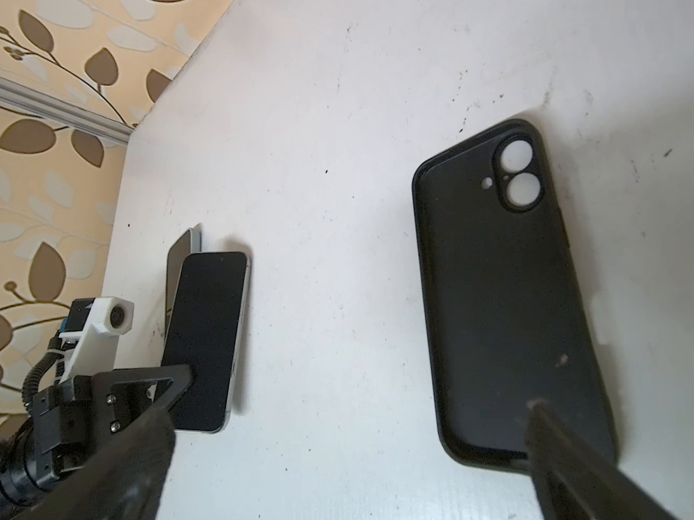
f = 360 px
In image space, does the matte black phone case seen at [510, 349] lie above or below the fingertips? Above
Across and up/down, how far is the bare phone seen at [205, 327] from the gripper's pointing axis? Left: 13.0 cm, down: 14.1 cm
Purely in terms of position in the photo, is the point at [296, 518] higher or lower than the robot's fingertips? Lower
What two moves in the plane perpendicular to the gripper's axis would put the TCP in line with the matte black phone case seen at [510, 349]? Right: 7.7 cm, down: 3.4 cm
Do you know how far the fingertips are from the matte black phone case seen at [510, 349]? About 10.4 cm
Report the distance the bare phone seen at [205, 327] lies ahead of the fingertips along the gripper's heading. About 19.8 cm
